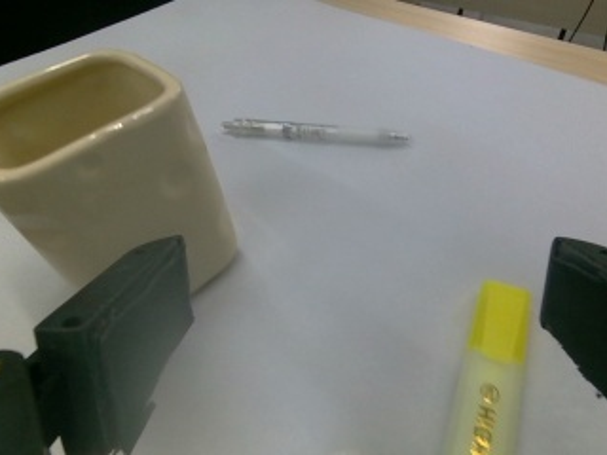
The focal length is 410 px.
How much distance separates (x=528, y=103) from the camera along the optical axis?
0.310 m

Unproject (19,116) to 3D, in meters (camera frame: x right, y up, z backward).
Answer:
(-0.130, 0.051, -0.196)

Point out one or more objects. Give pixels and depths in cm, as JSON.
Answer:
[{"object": "pen", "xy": [315, 131], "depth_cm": 30.5}, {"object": "highlighter", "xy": [492, 378], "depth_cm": 16.5}, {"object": "cup", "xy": [88, 162], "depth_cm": 15.1}]

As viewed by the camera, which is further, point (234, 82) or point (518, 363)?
point (234, 82)

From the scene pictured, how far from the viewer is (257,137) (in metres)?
0.324

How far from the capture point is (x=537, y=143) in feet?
0.911

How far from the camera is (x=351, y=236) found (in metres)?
0.243

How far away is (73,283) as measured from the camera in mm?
185

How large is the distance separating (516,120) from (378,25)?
20.7 cm

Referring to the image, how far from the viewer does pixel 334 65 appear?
1.268 ft

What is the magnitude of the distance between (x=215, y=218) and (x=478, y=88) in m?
0.252

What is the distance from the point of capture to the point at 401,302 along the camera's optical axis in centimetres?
20.9

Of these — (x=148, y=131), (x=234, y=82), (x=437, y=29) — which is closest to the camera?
(x=148, y=131)

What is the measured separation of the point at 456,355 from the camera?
0.611ft

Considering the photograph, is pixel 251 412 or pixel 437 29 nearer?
pixel 251 412

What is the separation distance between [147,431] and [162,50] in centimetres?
40.4

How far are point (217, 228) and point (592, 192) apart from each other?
22.4 centimetres

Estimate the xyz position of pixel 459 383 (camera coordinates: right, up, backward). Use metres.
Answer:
(0.068, -0.068, -0.174)
